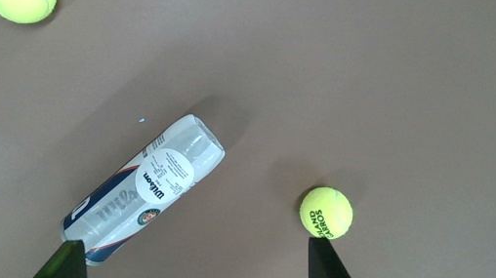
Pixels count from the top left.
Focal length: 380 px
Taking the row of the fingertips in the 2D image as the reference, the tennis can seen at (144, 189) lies above it.
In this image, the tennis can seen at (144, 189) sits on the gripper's left.
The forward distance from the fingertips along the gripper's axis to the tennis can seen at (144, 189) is 26.4 centimetres.
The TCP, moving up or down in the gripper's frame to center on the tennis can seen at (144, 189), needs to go 6.5 centimetres down.
